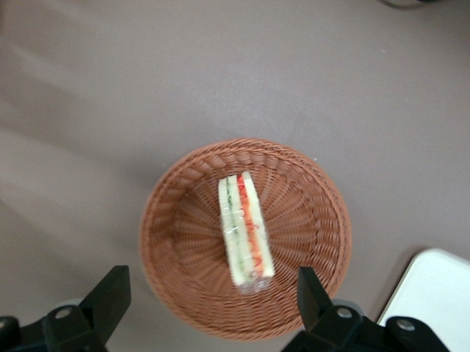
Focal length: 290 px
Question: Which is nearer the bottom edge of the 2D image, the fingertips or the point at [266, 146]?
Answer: the fingertips

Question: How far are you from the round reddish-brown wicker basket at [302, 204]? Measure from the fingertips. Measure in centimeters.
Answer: 28.7

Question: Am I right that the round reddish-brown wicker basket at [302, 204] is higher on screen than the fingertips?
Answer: yes

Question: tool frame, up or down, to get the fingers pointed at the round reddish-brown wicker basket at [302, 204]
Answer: down

